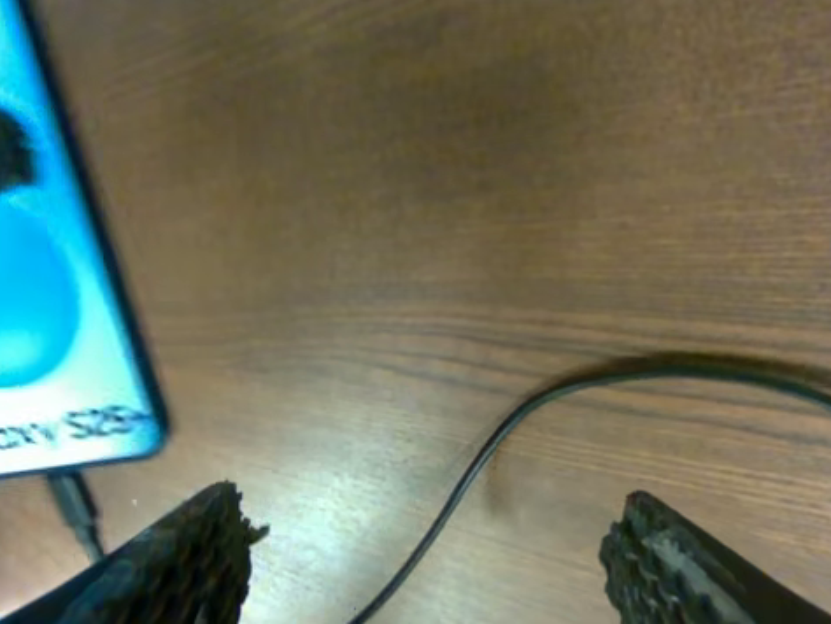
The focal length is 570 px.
1. What about the phone at x=2, y=291, within 290 millimeters of the jaw tips? (Y/N)
Y
2. Do I correct left or right to get aligned with the charger at x=575, y=382?
right
3. Along the approach direction, how far is the charger at x=575, y=382 past the fingertips?
about 121 millimeters
